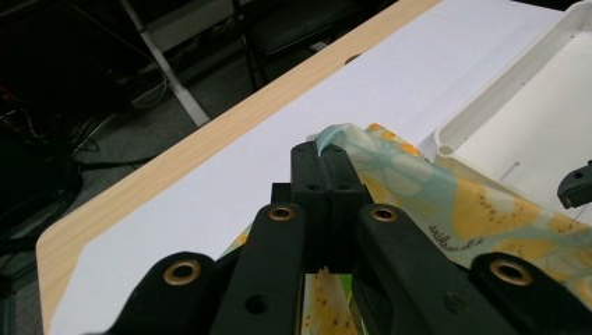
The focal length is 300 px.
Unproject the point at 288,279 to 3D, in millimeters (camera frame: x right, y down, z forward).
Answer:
(-1, 21, 56)

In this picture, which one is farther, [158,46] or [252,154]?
[158,46]

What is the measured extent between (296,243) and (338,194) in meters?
0.022

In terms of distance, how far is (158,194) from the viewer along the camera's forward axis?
398 mm

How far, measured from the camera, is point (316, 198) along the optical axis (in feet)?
0.276

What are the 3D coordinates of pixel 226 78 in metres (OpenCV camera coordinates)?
(-0.388, -0.500, 1.702)

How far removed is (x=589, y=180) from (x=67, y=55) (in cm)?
165.4

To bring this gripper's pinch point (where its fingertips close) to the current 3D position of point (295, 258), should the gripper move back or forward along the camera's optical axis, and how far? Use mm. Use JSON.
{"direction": "back", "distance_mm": 50}

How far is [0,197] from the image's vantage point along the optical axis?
3.813ft

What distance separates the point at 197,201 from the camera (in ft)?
1.231

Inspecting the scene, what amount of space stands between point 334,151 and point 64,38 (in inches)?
60.45

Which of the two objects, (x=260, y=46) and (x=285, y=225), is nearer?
(x=285, y=225)

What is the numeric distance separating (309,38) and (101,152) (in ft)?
3.931

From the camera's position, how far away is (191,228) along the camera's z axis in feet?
1.154

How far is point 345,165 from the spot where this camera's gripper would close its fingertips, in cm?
1.5

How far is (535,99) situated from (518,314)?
0.400m

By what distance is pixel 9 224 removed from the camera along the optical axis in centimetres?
124.5

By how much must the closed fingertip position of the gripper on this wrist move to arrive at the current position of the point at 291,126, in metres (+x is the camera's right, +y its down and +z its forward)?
(-0.017, -0.059, 0.308)

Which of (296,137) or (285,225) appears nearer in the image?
(285,225)

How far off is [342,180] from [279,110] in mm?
370

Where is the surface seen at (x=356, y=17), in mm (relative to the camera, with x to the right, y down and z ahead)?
(216, -535, 1073)

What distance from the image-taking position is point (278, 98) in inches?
19.41

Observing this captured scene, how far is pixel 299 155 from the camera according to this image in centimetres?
10.8

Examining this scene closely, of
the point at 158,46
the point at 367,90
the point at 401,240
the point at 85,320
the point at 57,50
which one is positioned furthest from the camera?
the point at 158,46

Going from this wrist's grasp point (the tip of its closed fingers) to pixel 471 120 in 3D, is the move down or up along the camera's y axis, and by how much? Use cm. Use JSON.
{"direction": "up", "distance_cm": 5.5}

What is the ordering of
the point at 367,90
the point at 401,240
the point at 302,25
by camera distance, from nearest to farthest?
the point at 401,240 < the point at 367,90 < the point at 302,25

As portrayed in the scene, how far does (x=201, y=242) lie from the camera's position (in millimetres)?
337
